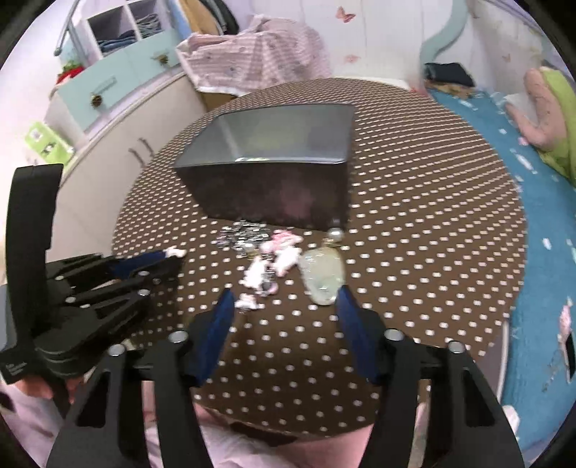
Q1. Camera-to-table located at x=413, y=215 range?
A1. About 6.6 inches

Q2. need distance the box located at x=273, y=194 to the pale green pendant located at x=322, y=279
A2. About 2.7 inches

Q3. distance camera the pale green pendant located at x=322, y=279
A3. About 5.9 inches

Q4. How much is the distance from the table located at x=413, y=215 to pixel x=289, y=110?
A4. About 5.9 inches

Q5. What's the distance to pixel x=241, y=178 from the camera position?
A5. About 6.1 inches

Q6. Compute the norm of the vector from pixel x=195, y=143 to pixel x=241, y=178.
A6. About 3.1 inches

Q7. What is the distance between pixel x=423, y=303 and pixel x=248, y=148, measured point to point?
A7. About 9.3 inches

